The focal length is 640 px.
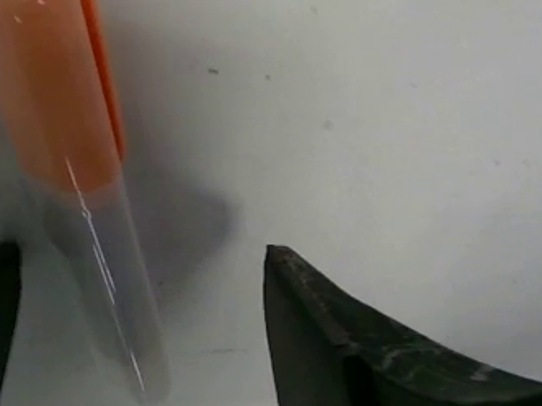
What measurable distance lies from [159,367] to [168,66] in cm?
9.8

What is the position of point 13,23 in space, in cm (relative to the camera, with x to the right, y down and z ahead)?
(-4.1, -2.9, 9.6)

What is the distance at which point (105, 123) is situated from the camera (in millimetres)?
115

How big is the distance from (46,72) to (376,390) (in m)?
0.07

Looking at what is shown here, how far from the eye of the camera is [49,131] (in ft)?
0.35

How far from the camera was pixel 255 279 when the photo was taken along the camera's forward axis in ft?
0.61

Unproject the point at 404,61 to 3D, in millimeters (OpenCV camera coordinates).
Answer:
(32, -35, 163)

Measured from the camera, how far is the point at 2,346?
12.3 centimetres

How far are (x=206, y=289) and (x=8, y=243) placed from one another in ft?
0.20

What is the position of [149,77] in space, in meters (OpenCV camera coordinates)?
(-0.026, -0.027, 0.132)

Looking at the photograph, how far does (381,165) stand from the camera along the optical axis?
7.17 inches

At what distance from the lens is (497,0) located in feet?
0.54

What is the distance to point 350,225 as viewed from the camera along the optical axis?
0.628ft

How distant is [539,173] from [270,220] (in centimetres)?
9.5

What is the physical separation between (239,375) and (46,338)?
0.235 ft

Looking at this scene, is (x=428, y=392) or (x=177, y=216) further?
(x=177, y=216)

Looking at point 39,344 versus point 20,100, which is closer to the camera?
point 20,100

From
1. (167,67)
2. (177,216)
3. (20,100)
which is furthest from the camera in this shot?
(177,216)

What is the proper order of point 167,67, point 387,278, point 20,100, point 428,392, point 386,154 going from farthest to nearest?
point 387,278, point 386,154, point 167,67, point 20,100, point 428,392

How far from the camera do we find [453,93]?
0.18 metres

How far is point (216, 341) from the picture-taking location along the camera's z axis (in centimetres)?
19.6

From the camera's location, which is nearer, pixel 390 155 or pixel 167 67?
pixel 167 67

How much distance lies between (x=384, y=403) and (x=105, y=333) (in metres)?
0.12
